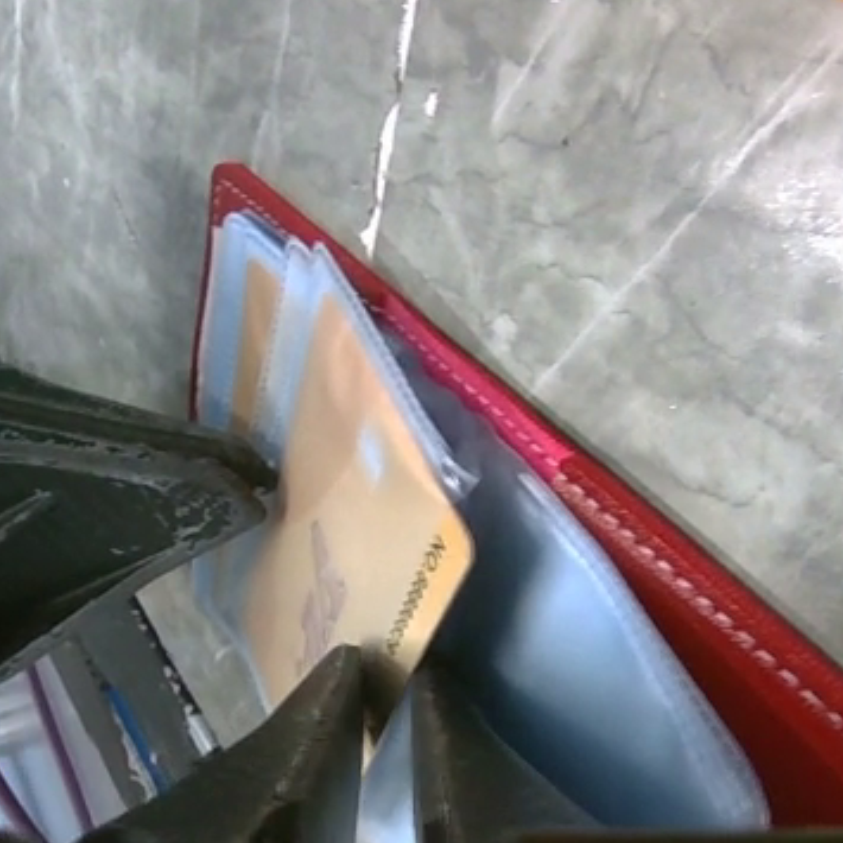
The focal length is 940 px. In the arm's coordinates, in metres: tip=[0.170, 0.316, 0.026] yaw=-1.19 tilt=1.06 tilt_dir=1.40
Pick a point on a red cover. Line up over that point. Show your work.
Red cover: pixel (839, 761)
Spot straight below the gripper: (445, 650)
Gap right in the image ≈ 0.071 m
Gap up in the image ≈ 0.021 m (measured in the arm's xy plane; from this camera angle, the point appears below the landing spot)
Image right, in the arm's axes = (cos(yaw), sin(yaw)) = (cos(-1.19), sin(-1.19)) = (0.372, -0.928)
Image up, in the arm's axes = (-sin(yaw), cos(yaw)) = (0.928, 0.372)
Move = gap right * image right + gap up * image up = 0.071 * (0.372, -0.928) + 0.021 * (0.928, 0.372) = (0.046, -0.058) m
New position = tip + move = (0.170, 0.316) + (0.046, -0.058) = (0.216, 0.258) m
Length of the move = sqrt(0.046^2 + (-0.058)^2) = 0.074 m
Lined up to begin with (within 0.02 m)? 0.074 >= 0.02, so no
